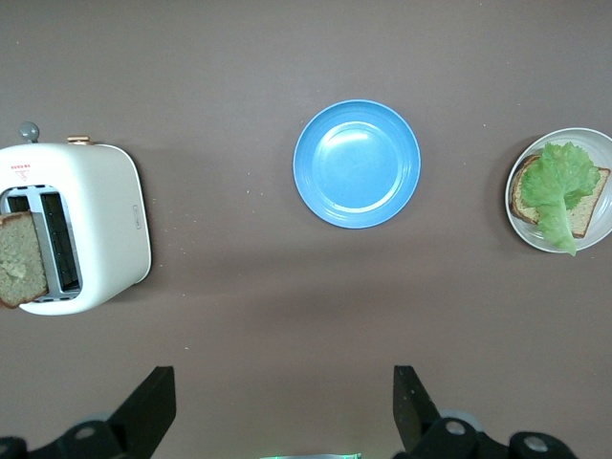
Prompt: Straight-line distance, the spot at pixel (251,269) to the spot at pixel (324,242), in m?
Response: Estimated: 0.133 m.

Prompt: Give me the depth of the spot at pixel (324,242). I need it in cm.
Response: The spot at pixel (324,242) sits about 62.5 cm away.

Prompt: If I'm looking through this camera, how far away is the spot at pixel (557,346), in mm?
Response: Somewhere near 653 mm.

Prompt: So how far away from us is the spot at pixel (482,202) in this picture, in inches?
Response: 23.9 in or so.

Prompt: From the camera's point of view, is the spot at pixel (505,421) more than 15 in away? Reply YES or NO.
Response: YES

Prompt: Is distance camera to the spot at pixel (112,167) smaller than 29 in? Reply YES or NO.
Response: YES

